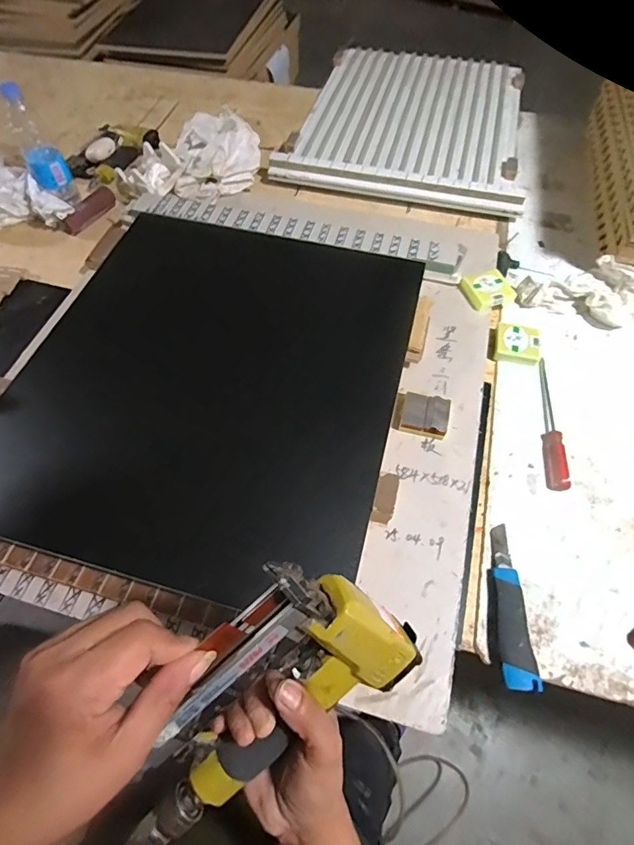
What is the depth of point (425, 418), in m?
0.607
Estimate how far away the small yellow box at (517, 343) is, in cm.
69.9
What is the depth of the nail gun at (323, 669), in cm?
30.3
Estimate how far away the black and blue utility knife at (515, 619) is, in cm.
51.1
